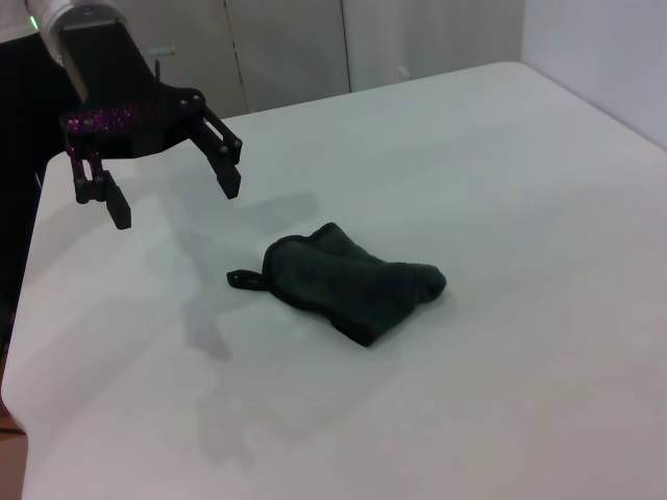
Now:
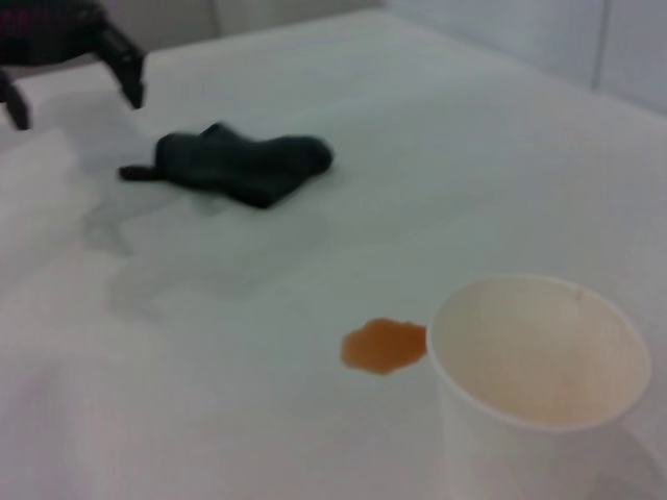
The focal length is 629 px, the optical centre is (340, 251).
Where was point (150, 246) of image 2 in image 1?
[248, 377]
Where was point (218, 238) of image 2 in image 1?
[316, 375]
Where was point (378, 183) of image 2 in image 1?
[491, 323]
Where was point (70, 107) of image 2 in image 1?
[189, 181]
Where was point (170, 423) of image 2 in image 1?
out of view
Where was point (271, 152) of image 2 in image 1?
[379, 284]
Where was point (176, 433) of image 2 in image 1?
out of view
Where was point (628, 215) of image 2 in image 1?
out of view
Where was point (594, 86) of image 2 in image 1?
out of view
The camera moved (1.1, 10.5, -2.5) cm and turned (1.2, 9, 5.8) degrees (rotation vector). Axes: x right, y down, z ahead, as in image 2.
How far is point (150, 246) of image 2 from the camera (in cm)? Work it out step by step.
In image 1: (248, 377)
Lens distortion: small
Corrected for the turn = (248, 377) rotated by (-1.2, -9, -5.8) degrees = (158, 410)
Shift in y = 410 - 246 = 164 px
Pixels from centre = 410 - 251 = 159 px
Depth = (focal length * move down - pixels from centre * move ahead) / shift = (629 * 10.5 - 159 * (-2.5)) / 164 = (6604.5 - (-397.5)) / 164 = 7002 / 164 = 42.7 cm
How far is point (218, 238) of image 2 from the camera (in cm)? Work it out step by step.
In image 1: (316, 375)
Lens distortion: small
Corrected for the turn = (316, 375) rotated by (-1.2, -9, -5.8) degrees = (229, 398)
Shift in y = 398 - 238 = 160 px
Pixels from centre = 398 - 251 = 147 px
Depth = (focal length * move down - pixels from centre * move ahead) / shift = (629 * 10.5 - 147 * (-2.5)) / 160 = (6604.5 - (-367.5)) / 160 = 6972 / 160 = 43.6 cm
